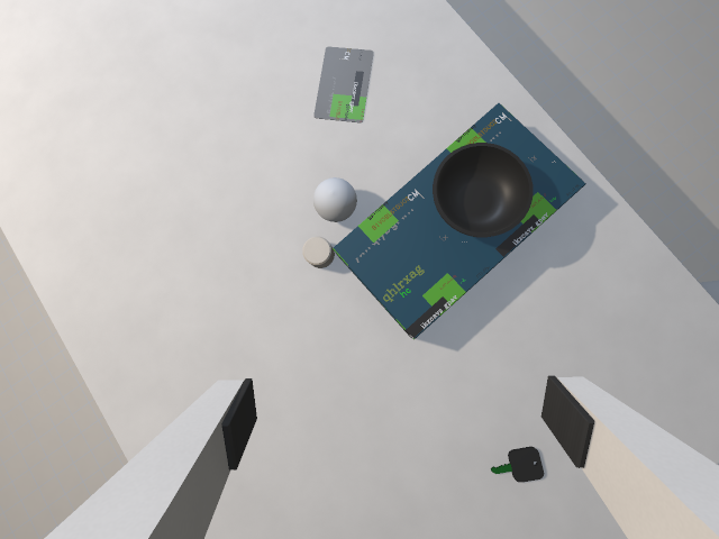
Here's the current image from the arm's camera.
**Question:** What distance is the key at [522, 465] from the camera at?
1) 316mm 2) 166mm
**Answer:** 1

**Question:** Determine the distance from the card at [344, 84] to the ball at [335, 200].
1) 96mm 2) 237mm 3) 151mm
**Answer:** 3

**Question:** Depth to the box at [434, 253], please.
1) 86mm 2) 163mm 3) 311mm 4) 592mm
**Answer:** 3

**Question:** What's the additional depth of the card at [344, 84] compared with the ball at [335, 200]?
1) 93mm 2) 60mm
**Answer:** 2

**Question:** camera to the cylinder at [318, 252] distance pls
1) 1549mm 2) 719mm 3) 334mm 4) 3338mm
**Answer:** 3

**Question:** How far does the bowl at [482, 190] lie from the point of view of this shot?
1) 312mm 2) 187mm
**Answer:** 1

**Question:** What depth does the camera see the point at [24, 304] at?
1) 2202mm 2) 1018mm 3) 4764mm 4) 470mm
**Answer:** 2

